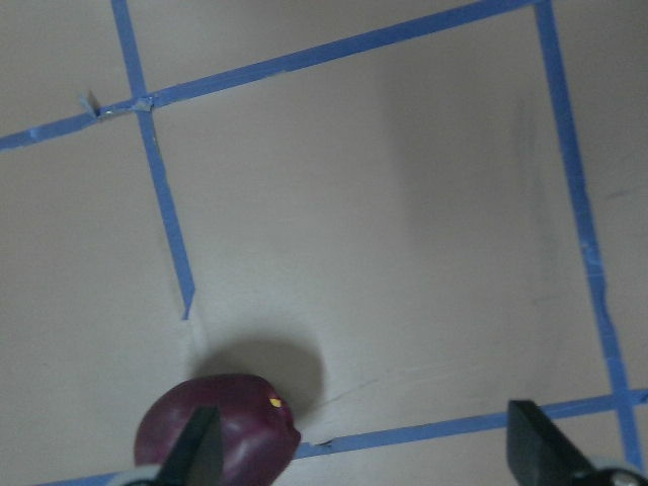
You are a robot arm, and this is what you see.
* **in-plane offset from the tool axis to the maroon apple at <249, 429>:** Left: 5 centimeters; down: 6 centimeters.
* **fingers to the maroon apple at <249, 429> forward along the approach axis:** 9 centimeters.
